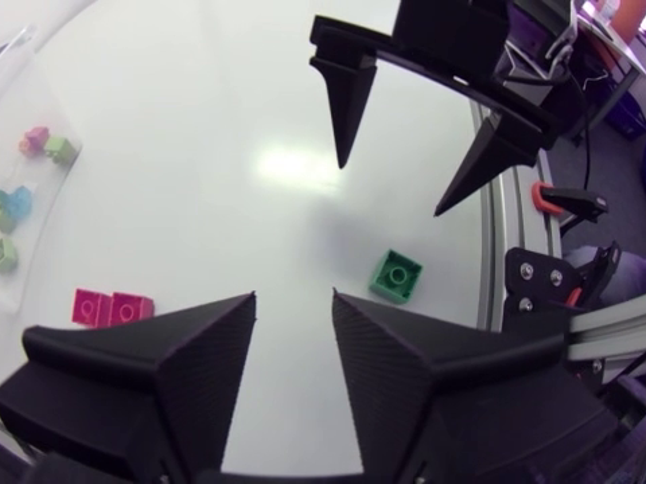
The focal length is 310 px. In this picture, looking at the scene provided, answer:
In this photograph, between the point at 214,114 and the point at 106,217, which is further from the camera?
the point at 214,114

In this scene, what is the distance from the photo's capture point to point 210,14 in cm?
37.4

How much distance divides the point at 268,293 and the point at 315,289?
0.04 m

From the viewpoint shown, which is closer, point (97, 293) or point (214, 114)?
point (97, 293)

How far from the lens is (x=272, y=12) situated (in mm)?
376

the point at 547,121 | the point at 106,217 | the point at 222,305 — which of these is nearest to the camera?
the point at 222,305

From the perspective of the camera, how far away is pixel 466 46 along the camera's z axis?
0.09m

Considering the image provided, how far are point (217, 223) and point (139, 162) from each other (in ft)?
0.40

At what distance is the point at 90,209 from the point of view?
25.1cm

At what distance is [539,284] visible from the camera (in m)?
0.21

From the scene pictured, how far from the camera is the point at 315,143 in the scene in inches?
11.50

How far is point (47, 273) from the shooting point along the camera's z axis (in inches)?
8.77

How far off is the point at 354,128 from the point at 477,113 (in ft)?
0.71

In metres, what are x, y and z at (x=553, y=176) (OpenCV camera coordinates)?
(0.257, -0.065, 0.260)

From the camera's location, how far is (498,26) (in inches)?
3.08

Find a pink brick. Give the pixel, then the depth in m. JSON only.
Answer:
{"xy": [125, 309], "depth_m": 0.207}

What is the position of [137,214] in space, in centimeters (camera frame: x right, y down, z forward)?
(-17.7, -2.4, 25.4)

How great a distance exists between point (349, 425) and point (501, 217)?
217 mm
